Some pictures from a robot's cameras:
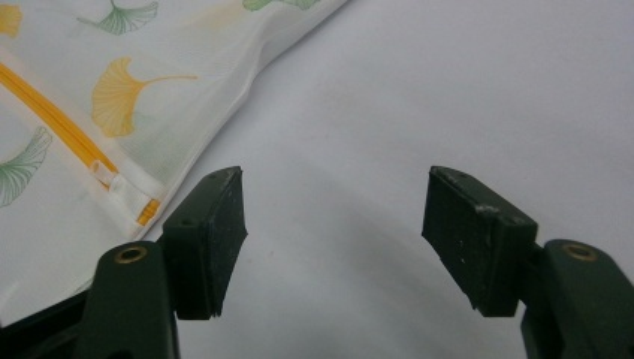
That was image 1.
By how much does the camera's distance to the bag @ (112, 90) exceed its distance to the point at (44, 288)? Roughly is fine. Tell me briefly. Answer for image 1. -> Looks like 47 mm.
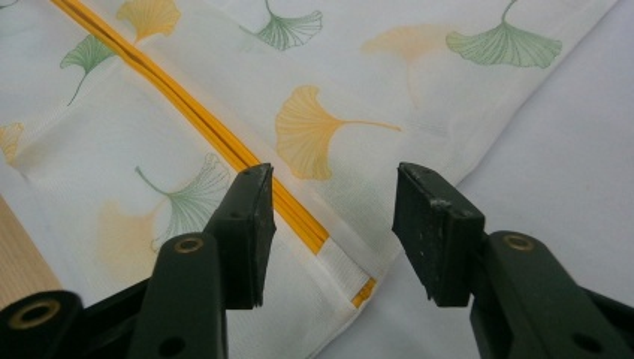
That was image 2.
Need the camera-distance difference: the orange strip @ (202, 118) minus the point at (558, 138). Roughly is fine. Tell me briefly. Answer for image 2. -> by 36 mm
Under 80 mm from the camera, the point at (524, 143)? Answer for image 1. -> no
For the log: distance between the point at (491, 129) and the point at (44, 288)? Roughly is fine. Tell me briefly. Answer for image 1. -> Roughly 224 mm.
